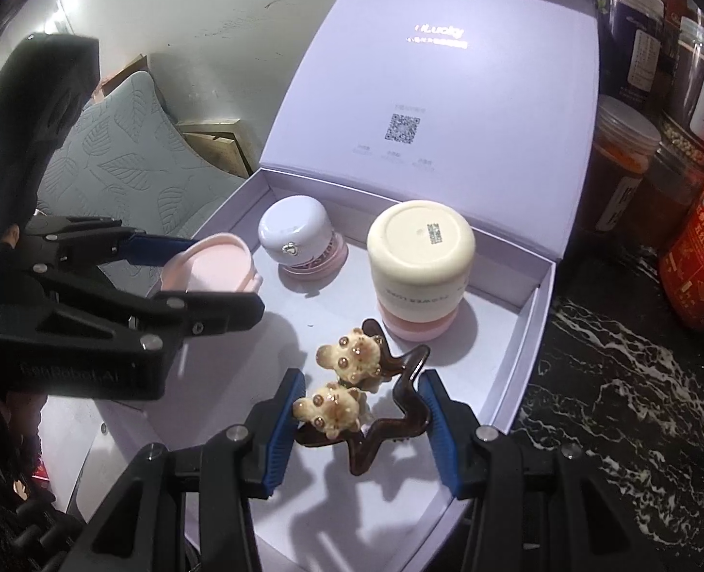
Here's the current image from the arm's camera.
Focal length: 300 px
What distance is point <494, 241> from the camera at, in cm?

About 15.5 cm.

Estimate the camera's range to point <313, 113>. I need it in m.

0.201 m from the camera.

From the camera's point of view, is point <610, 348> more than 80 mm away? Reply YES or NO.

YES

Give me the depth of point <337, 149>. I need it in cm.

Estimated at 19.2 cm.

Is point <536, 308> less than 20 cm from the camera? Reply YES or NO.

YES

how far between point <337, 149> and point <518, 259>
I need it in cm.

About 13.7 cm.

